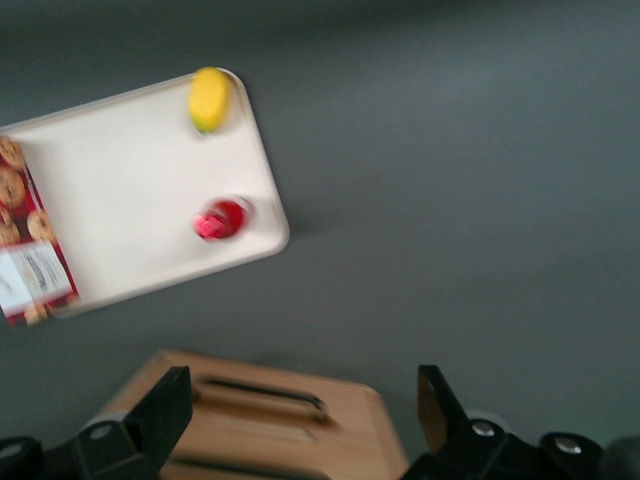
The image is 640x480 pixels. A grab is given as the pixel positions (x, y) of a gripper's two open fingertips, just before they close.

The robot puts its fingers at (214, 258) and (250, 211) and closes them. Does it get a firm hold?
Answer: No

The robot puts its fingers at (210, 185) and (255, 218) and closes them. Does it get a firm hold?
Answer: No

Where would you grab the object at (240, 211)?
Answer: [[195, 209], [243, 238]]

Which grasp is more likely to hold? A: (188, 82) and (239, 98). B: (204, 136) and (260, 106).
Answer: A

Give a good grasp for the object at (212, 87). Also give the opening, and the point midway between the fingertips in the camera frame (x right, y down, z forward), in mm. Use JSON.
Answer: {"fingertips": [[186, 100], [236, 104]], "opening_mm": 67, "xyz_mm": [-152, -186, 518]}

